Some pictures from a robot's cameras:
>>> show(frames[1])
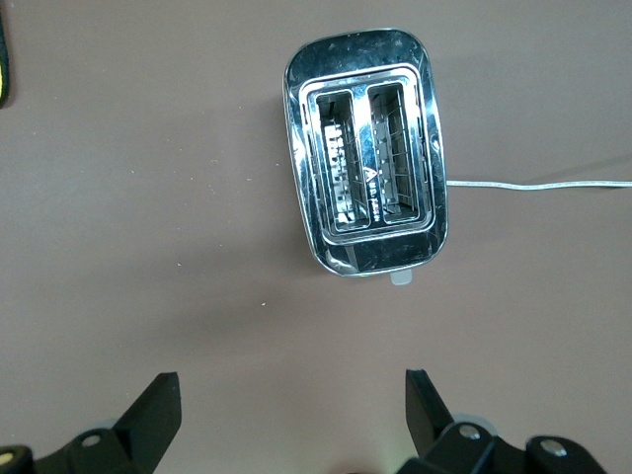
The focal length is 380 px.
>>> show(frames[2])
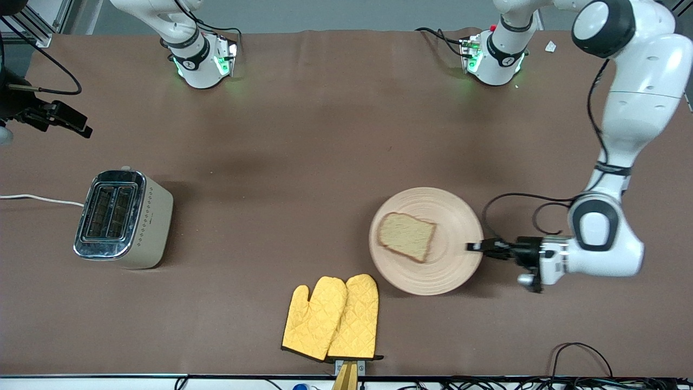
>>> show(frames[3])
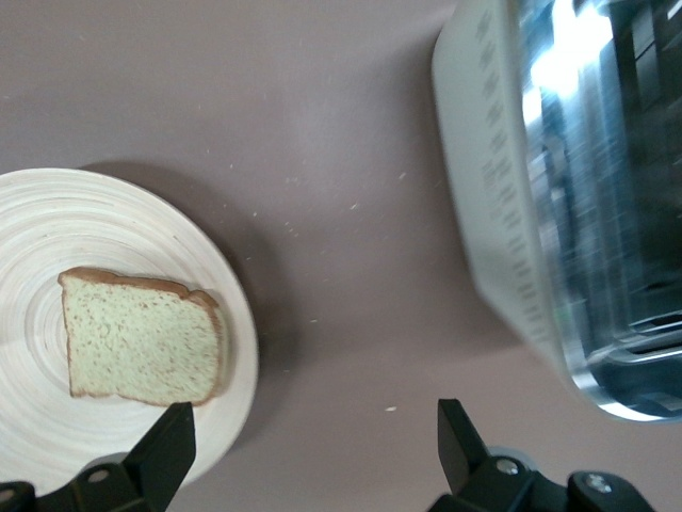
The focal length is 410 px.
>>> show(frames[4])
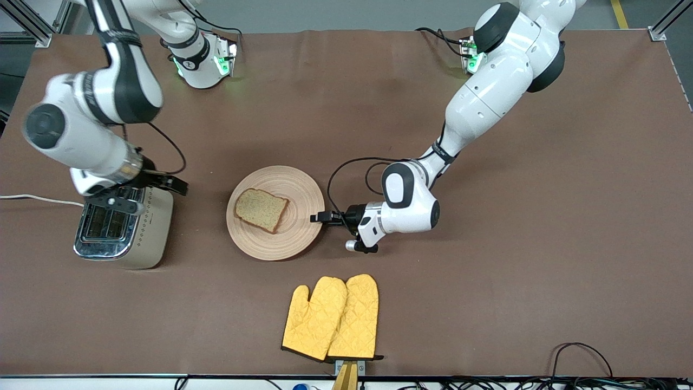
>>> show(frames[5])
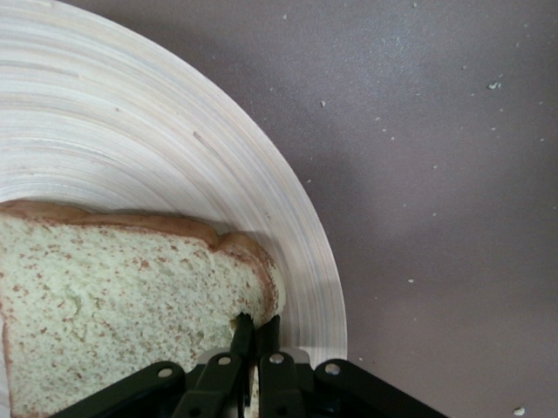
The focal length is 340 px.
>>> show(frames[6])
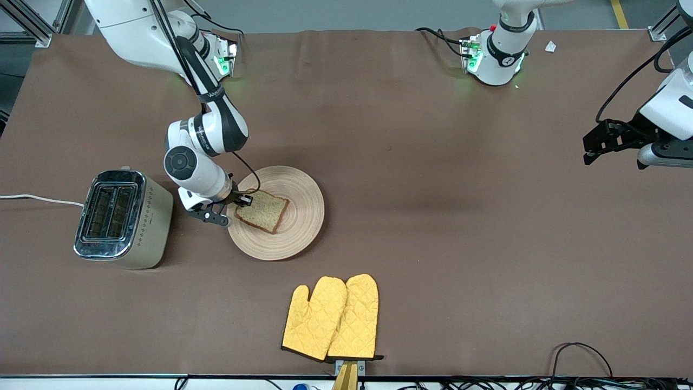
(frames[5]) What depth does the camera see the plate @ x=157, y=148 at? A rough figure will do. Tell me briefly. Somewhere near 146 mm.
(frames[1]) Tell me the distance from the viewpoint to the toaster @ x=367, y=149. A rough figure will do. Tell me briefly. Roughly 387 mm from the viewpoint.
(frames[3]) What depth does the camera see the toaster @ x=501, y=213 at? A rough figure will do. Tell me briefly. 220 mm or so.
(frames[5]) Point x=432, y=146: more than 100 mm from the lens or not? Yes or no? yes
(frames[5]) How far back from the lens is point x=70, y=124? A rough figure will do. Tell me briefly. Around 147 mm.
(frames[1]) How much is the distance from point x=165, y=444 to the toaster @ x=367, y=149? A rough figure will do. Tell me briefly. That's roughly 318 mm.
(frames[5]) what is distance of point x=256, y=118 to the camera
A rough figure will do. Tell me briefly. 170 mm or so.
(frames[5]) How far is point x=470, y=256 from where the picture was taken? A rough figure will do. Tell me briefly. Somewhere near 184 mm.
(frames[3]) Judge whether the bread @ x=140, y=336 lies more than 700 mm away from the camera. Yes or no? no
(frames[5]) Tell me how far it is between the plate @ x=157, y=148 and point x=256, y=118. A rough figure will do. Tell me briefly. Close to 52 mm.
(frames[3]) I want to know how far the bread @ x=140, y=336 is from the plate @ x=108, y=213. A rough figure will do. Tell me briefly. They're about 107 mm apart.
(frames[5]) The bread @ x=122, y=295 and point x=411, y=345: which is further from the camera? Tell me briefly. Point x=411, y=345 is more distant.
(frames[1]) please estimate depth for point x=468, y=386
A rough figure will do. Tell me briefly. I'd estimate 628 mm.
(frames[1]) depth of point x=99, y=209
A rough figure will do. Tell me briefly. The camera is 579 mm from point x=99, y=209.
